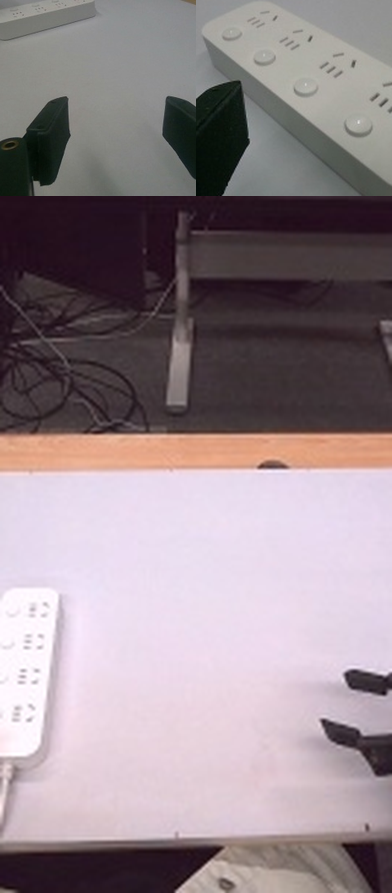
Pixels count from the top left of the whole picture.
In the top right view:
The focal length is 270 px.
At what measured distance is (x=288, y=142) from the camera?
17.7cm

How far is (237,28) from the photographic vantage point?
0.708 feet

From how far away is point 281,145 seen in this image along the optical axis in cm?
17.6

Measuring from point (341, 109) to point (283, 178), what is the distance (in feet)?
0.177

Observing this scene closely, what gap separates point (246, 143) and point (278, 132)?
0.258ft

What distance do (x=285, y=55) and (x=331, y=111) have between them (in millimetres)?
61

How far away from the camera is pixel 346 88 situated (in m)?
0.160

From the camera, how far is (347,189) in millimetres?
149

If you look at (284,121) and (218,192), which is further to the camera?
(284,121)

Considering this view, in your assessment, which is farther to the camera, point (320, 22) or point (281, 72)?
point (320, 22)

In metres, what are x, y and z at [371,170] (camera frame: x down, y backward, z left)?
(0.035, -0.123, -0.037)

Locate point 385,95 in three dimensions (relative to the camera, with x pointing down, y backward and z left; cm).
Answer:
(-0.2, -15.3, -5.4)

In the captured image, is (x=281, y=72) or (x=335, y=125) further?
(x=281, y=72)

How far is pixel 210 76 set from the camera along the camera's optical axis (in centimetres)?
23.1

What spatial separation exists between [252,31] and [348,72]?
0.286ft

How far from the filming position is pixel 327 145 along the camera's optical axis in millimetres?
146

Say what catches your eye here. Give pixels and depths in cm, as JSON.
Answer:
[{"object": "power strip", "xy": [325, 91], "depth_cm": 16.1}]

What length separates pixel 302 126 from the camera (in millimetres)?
160
